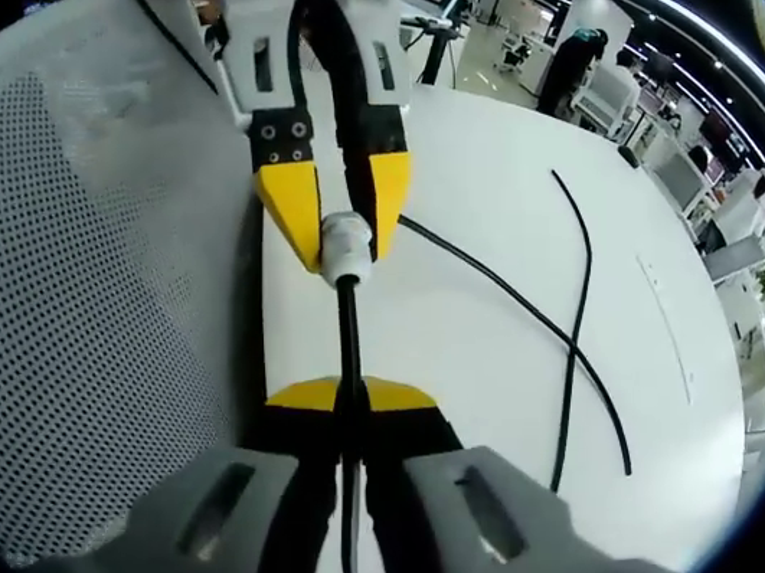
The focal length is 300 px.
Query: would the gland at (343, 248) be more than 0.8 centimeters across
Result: Yes.
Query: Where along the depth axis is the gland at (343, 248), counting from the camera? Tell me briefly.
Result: In camera coordinates, the gland at (343, 248) has a depth of 11.5 centimeters.
